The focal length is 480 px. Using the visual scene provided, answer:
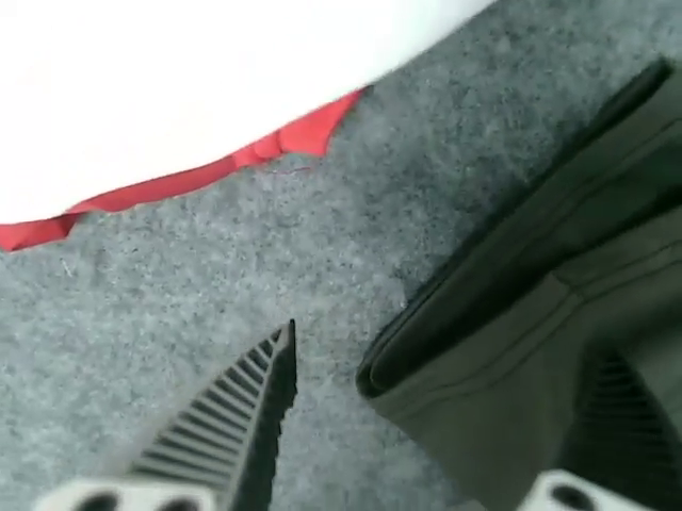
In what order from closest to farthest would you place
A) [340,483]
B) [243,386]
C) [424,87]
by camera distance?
[243,386] < [424,87] < [340,483]

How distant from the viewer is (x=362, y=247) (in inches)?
6.24

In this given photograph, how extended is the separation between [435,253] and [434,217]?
1.3cm

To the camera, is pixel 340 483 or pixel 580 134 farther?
pixel 340 483

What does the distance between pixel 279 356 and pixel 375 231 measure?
0.199ft

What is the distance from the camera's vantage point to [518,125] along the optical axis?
0.478ft

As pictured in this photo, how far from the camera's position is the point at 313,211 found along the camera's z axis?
0.153 metres

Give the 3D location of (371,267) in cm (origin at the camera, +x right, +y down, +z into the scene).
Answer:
(1.4, 0.5, 16.2)

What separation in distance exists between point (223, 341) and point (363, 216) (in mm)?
67

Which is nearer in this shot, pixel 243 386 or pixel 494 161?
pixel 243 386

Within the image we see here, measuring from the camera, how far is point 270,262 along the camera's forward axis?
0.161m

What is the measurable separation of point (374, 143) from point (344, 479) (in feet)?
0.452

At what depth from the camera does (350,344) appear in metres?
0.174

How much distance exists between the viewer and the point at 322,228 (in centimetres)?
15.6

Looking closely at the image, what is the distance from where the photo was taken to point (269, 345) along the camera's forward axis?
0.114m

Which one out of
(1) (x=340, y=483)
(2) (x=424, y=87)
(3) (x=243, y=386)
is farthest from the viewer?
(1) (x=340, y=483)

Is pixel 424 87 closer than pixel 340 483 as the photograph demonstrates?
Yes

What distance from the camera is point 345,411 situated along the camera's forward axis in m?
0.186

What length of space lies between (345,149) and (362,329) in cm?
6.4

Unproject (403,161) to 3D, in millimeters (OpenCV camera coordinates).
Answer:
(22, -28, 147)

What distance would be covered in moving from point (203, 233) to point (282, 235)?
2.6cm

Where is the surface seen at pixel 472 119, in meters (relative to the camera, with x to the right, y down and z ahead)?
(0.042, -0.039, 0.144)

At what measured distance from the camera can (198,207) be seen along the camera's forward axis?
152 mm
